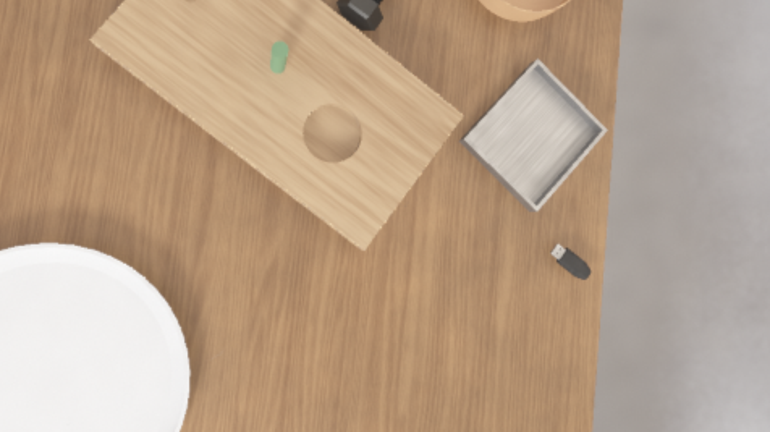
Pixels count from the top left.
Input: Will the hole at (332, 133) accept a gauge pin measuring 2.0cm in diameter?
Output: Yes
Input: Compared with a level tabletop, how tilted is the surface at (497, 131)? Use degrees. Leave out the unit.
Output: 0
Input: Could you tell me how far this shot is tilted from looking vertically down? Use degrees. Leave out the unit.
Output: 12
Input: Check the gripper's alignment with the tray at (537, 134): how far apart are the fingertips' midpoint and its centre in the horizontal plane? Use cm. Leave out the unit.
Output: 18.6
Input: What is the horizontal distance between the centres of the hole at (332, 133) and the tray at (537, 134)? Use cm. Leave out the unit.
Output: 13.1
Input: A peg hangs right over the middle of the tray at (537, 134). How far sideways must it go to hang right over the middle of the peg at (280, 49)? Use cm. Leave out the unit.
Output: 16.8
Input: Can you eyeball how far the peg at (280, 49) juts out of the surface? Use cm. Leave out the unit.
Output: 3.6
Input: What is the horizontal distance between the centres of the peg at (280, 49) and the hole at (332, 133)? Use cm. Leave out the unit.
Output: 5.0
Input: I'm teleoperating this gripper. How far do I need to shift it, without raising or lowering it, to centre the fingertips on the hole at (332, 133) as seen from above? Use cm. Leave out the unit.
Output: 9.9
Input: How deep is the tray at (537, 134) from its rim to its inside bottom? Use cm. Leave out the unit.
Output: 0.8
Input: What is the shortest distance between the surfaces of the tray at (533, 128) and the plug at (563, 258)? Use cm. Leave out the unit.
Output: 2.6
